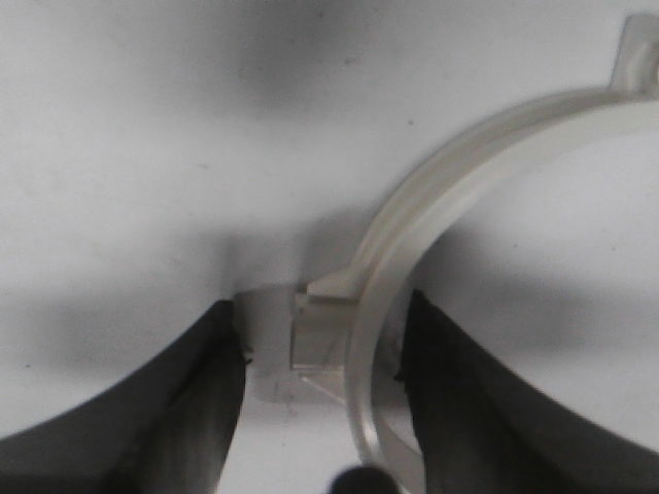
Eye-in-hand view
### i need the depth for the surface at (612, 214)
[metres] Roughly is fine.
I'd say 0.13 metres.

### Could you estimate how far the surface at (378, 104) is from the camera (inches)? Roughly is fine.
The depth is 4 inches.

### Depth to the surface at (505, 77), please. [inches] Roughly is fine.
It's roughly 4 inches from the lens.

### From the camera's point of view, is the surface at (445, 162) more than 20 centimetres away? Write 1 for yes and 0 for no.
0

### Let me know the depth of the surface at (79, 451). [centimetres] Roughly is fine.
I'd say 6 centimetres.

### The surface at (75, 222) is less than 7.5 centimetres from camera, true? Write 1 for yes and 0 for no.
0

